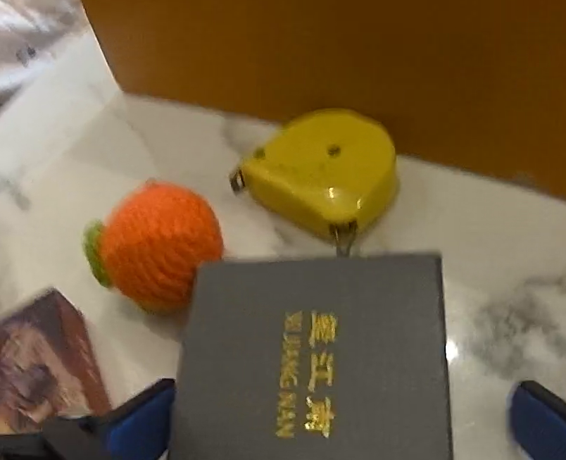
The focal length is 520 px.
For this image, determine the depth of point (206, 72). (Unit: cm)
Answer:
Point (206, 72) sits about 24.1 cm away.
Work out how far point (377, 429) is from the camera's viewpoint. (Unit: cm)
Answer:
Close to 10.1 cm.
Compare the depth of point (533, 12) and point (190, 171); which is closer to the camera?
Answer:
The nearer one is point (533, 12).
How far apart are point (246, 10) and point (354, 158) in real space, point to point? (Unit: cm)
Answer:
7.6 cm or so.
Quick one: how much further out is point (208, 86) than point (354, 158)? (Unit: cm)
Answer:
The gap is 5.5 cm.
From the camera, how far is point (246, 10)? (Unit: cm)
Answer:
20.1 cm from the camera.
